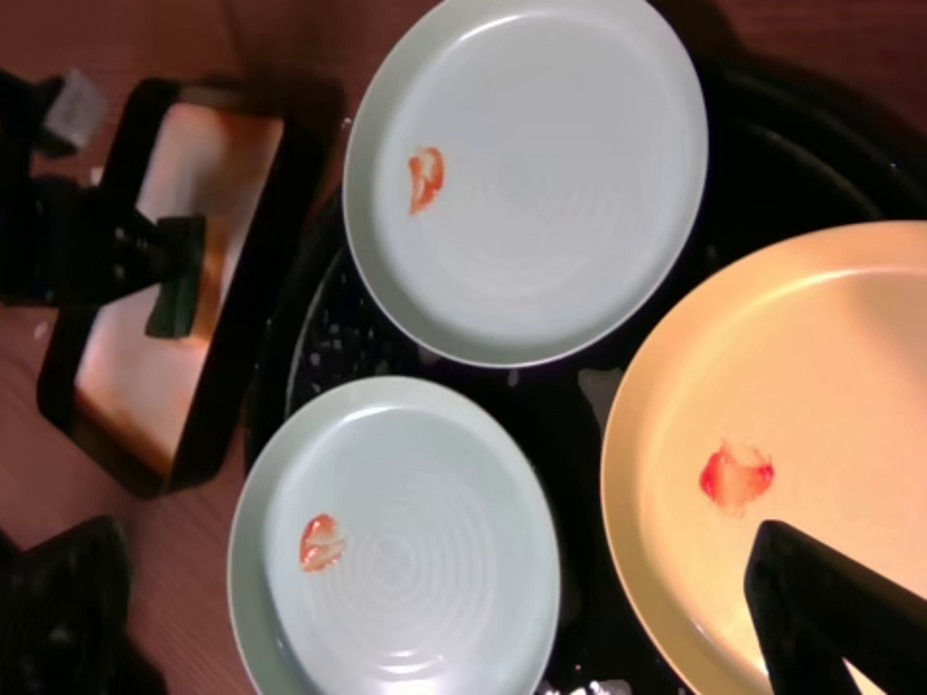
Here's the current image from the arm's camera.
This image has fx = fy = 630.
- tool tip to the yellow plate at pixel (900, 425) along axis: 4.5 inches
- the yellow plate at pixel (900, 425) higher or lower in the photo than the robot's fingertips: Higher
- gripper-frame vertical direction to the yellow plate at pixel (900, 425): Down
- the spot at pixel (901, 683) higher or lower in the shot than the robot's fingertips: Lower
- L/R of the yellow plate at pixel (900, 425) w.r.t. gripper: Right
